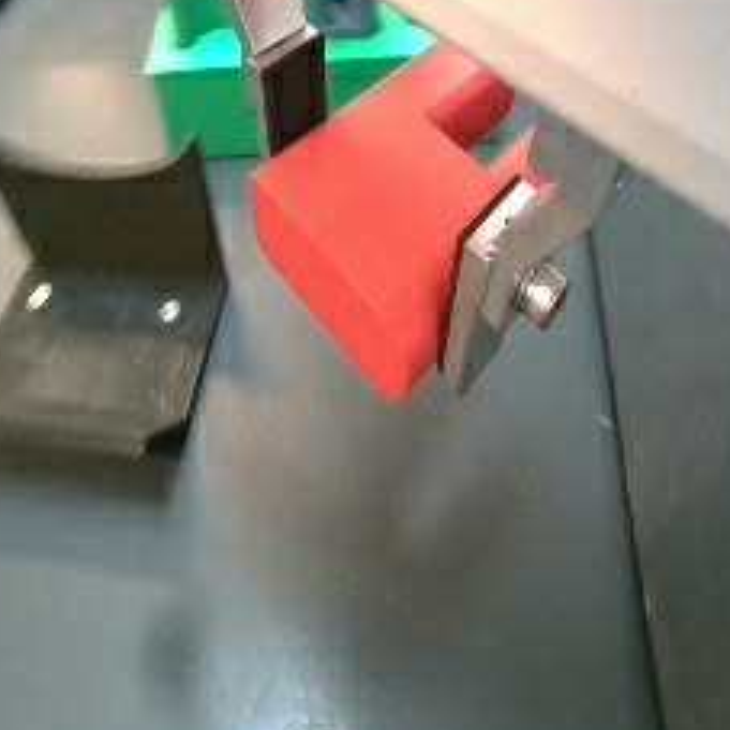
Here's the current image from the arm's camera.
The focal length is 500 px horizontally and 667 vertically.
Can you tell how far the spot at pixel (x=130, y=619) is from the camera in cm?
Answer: 20.5 cm
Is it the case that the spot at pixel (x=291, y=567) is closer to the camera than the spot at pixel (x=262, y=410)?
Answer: yes
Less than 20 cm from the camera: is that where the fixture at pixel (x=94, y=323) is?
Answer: no
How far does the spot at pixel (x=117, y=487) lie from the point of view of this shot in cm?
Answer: 23.2 cm
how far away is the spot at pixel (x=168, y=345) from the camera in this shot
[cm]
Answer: 26.0 cm
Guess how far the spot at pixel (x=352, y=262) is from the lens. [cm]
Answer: 13.0 cm
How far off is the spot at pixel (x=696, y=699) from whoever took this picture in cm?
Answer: 17.6 cm
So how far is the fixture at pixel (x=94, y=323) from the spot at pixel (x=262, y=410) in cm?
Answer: 10.2 cm
